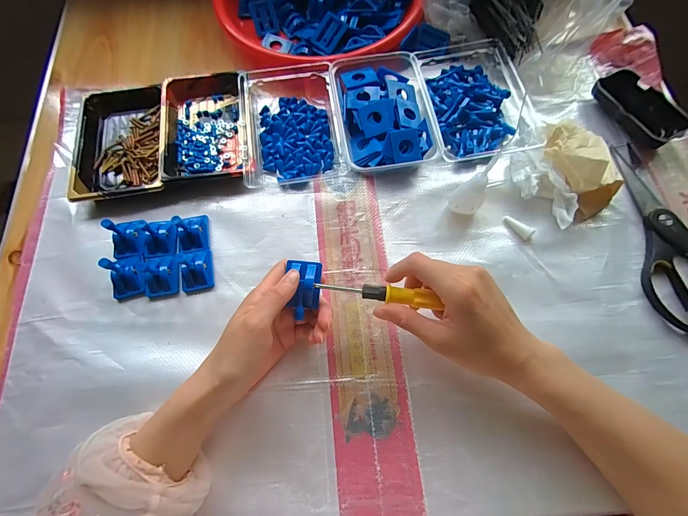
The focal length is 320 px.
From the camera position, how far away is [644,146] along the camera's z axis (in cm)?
39.8

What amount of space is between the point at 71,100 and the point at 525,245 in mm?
615

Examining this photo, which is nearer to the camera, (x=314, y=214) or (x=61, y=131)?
(x=314, y=214)

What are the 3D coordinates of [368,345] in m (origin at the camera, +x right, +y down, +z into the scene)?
(0.025, 0.089, 0.331)

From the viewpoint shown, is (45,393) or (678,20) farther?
(678,20)

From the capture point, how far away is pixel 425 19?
47.2 centimetres

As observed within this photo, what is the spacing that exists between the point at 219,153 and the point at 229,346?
0.861 feet

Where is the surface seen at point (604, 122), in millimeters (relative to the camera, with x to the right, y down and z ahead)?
(335, -175, 419)

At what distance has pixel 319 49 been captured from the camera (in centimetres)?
44.8

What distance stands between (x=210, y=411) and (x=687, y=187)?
1.872 feet

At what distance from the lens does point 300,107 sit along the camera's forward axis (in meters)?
0.434

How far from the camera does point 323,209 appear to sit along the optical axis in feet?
1.267

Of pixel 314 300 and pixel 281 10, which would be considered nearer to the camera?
pixel 314 300

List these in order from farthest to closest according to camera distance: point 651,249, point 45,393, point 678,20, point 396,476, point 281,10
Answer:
1. point 678,20
2. point 281,10
3. point 651,249
4. point 45,393
5. point 396,476

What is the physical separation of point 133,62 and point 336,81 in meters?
0.315

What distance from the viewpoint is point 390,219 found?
14.95 inches

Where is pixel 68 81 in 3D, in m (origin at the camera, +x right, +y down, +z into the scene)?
(-0.394, -0.252, 0.464)

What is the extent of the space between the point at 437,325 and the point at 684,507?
0.218 meters

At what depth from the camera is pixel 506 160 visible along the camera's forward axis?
0.404 metres

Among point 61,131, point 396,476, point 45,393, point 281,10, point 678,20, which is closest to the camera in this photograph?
point 396,476

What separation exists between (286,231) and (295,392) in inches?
6.84

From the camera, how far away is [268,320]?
0.885 ft

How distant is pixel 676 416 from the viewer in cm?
30.2
